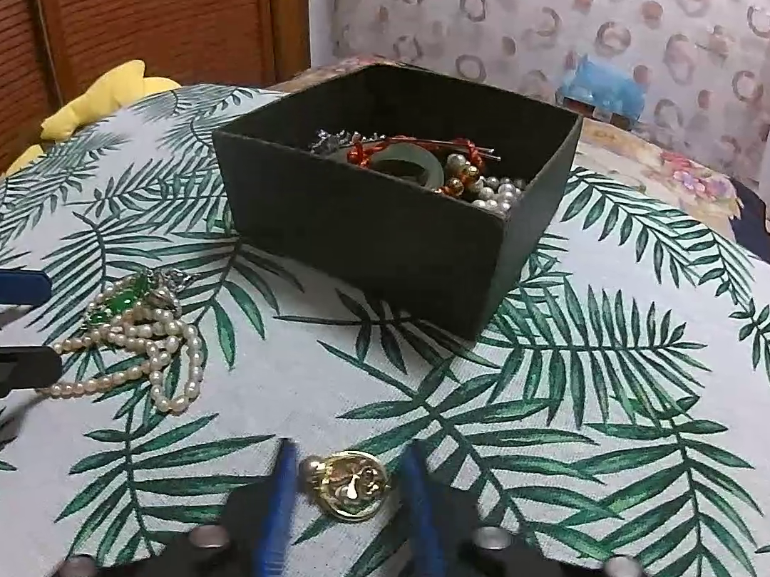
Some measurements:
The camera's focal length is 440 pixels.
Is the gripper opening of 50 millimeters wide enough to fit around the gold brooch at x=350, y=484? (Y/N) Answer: Y
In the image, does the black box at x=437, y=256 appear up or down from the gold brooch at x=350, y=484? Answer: up
